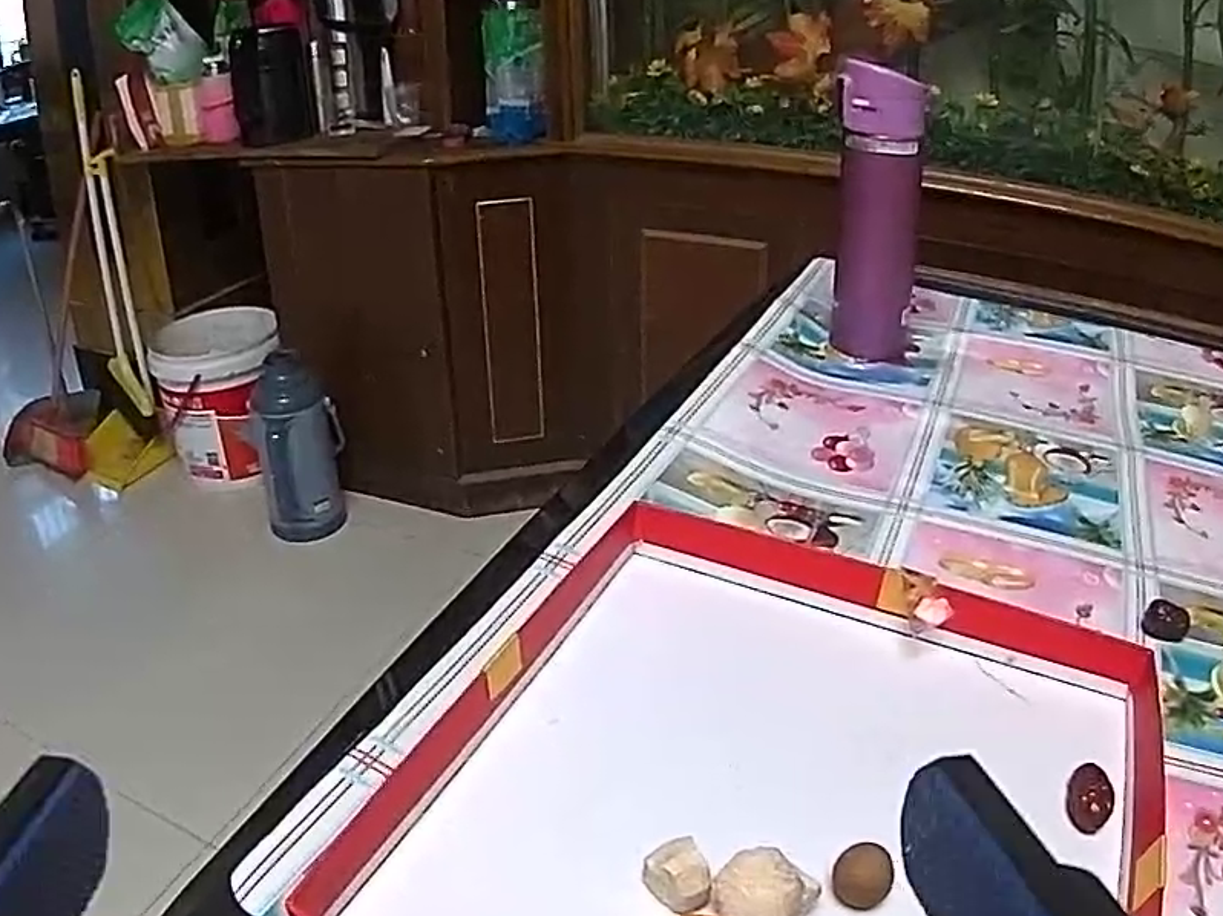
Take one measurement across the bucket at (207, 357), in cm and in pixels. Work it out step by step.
Actual size ~ 38.6 cm
Edges: (213, 310), (213, 483)
Size in the image = 483 - 310 = 173 px
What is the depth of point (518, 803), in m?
0.330
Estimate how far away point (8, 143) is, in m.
3.675
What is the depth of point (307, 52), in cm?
167.9
